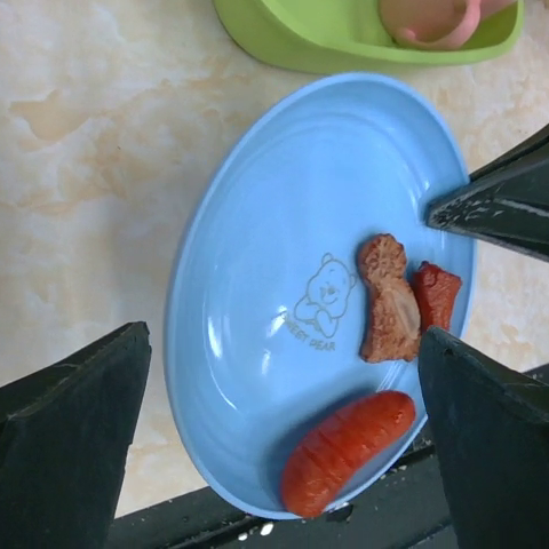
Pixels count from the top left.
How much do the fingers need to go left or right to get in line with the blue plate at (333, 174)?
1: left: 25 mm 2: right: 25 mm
2: right: 25 mm
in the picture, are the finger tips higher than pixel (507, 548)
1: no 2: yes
2: yes
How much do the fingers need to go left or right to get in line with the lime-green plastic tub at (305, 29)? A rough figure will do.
right: 16 mm
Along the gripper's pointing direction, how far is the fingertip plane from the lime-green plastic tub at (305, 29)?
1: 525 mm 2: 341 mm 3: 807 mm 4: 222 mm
4: 222 mm
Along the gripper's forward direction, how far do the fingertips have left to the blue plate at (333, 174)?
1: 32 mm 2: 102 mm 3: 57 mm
2: 102 mm
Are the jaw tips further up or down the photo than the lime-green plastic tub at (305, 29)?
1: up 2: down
2: down
